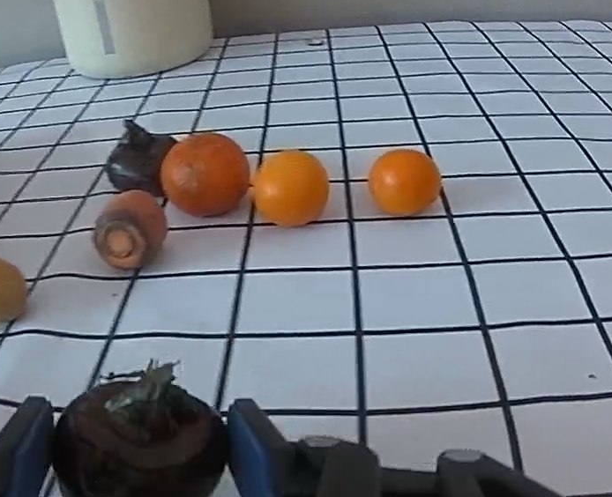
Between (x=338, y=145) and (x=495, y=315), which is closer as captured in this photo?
(x=495, y=315)

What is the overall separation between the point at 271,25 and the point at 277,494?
58.1 cm

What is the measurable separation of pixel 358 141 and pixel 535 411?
0.723 ft

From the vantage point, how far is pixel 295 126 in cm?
40.6

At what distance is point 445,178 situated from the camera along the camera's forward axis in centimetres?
33.9

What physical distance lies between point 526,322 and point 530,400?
0.130 feet

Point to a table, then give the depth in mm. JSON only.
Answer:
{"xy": [553, 276], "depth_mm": 261}

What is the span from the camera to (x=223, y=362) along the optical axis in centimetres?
23.0

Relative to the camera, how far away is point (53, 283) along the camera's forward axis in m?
0.28

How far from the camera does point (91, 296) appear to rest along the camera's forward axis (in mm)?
267

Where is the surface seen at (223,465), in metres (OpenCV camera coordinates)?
(-0.015, 0.042, 0.123)

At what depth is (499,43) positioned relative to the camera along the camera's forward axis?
21.02 inches

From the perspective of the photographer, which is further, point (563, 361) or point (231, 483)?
point (563, 361)

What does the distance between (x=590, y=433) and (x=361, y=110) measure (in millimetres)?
281

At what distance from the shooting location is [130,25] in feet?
1.63

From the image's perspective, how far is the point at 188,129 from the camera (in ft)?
1.37

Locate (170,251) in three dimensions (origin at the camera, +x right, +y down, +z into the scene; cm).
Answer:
(-6.1, 0.1, 29.4)

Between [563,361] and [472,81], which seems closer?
[563,361]

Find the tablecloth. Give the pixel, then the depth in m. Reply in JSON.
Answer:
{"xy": [509, 276], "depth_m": 0.264}

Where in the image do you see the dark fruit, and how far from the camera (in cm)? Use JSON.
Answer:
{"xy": [139, 456], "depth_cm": 11.5}
